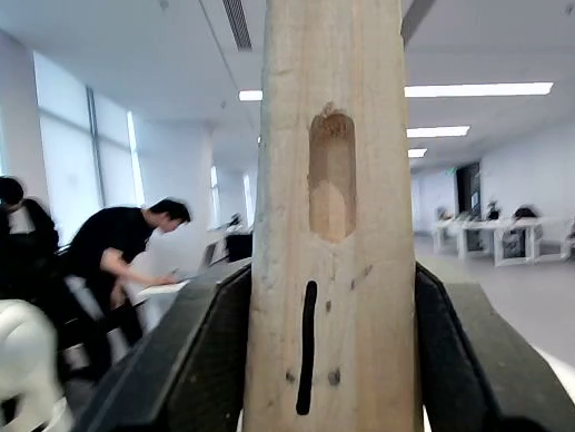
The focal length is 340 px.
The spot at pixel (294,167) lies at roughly 8 cm from the camera.
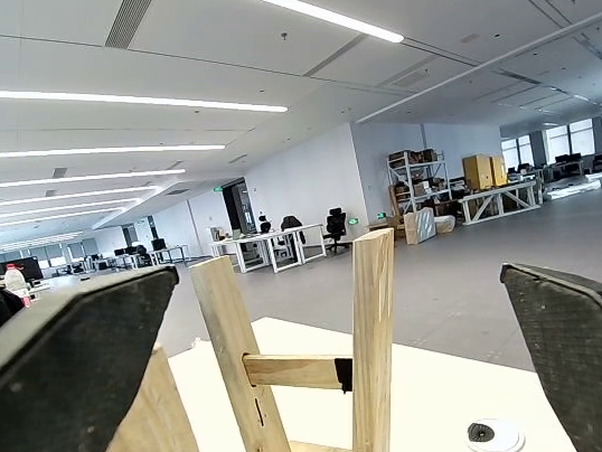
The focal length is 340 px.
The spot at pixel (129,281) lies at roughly 8 cm from the camera.
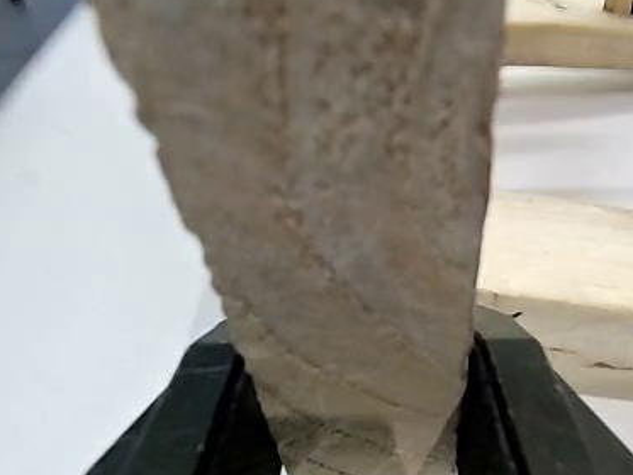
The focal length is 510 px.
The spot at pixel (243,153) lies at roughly 5 cm from the camera.
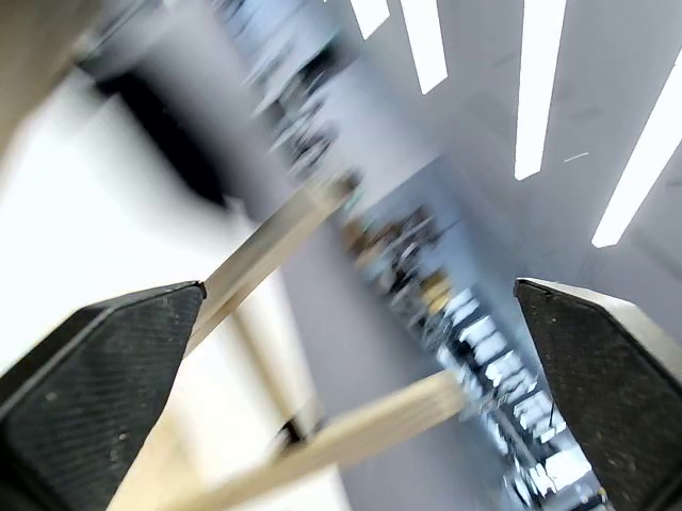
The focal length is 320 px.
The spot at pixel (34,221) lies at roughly 29 cm from the camera.
